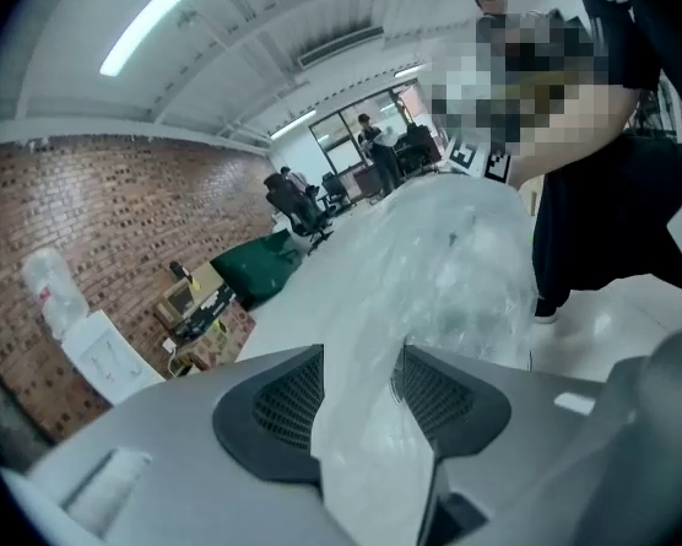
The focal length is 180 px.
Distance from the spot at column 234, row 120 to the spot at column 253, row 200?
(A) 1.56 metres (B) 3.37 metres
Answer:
(A)
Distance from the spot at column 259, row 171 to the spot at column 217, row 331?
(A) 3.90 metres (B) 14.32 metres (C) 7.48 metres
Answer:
(A)
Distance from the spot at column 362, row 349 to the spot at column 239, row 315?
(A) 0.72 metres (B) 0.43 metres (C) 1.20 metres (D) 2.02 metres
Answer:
(C)
